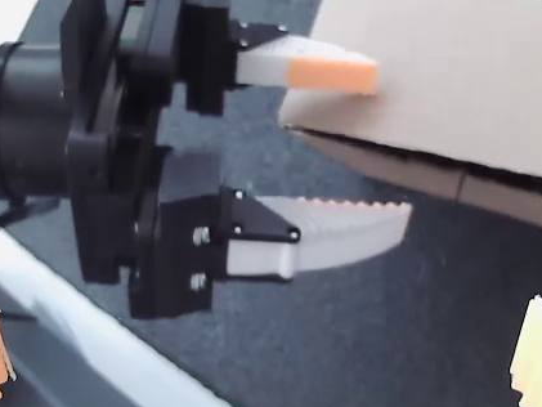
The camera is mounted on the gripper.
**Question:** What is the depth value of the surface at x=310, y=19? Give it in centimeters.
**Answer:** 45.6

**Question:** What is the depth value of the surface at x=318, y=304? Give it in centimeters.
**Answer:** 40.4

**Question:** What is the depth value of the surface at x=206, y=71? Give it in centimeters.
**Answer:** 27.3

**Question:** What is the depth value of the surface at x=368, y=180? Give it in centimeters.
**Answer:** 40.7

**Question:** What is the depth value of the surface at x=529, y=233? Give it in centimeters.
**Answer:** 34.9

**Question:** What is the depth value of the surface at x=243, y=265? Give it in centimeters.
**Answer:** 23.6

